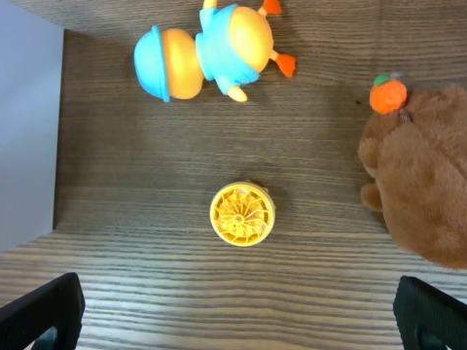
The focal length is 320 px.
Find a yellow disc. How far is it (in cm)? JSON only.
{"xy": [242, 205], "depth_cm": 24.7}
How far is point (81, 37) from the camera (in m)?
0.28
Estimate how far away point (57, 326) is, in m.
0.08
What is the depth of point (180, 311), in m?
0.29
